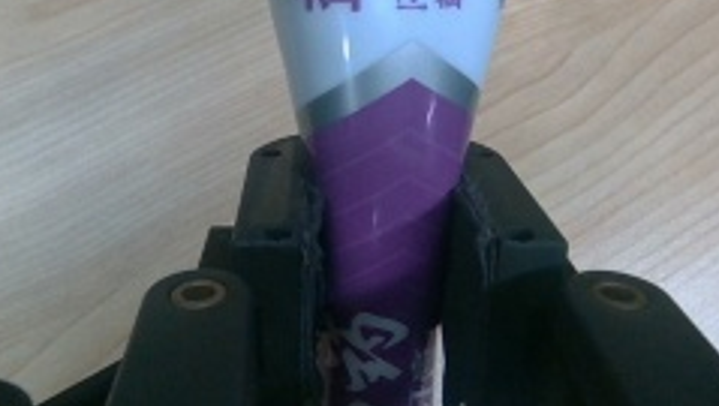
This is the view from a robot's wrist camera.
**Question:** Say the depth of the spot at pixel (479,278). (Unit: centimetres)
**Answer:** 8.1 centimetres

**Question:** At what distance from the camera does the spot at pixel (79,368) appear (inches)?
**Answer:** 7.3 inches

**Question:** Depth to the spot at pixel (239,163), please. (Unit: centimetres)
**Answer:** 20.1 centimetres

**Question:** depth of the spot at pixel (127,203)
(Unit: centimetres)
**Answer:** 19.5 centimetres

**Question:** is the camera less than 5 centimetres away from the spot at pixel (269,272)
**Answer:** No

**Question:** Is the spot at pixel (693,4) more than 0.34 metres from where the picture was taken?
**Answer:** No

